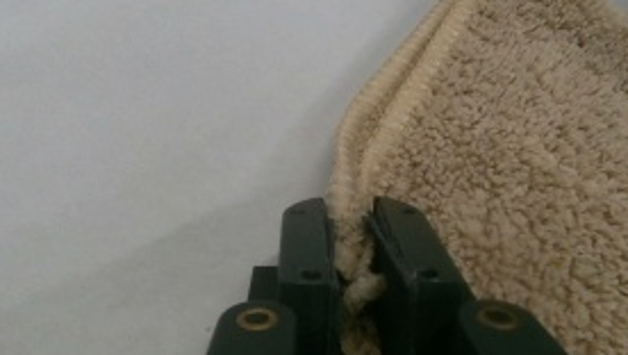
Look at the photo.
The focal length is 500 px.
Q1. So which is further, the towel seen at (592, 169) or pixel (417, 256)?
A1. the towel seen at (592, 169)

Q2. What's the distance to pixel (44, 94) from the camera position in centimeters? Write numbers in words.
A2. twelve centimetres

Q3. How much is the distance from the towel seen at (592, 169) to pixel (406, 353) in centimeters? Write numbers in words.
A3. seven centimetres

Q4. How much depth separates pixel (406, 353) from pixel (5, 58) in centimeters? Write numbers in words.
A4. five centimetres

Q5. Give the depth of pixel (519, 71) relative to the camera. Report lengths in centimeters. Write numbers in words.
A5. thirteen centimetres

